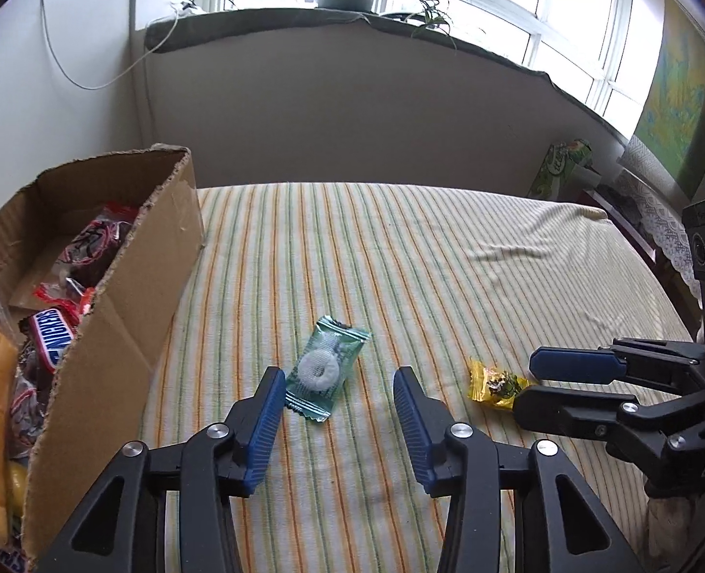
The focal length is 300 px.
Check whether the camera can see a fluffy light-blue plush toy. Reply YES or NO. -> NO.
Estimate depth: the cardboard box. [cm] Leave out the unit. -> 7.0
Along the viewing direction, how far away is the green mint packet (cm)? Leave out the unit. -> 11.2
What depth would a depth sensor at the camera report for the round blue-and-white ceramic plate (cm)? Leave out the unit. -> Round blue-and-white ceramic plate not visible.
